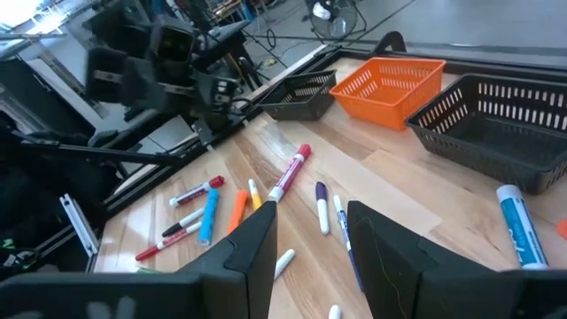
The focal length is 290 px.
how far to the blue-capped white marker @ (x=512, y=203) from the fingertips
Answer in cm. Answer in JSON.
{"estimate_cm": 24.6}
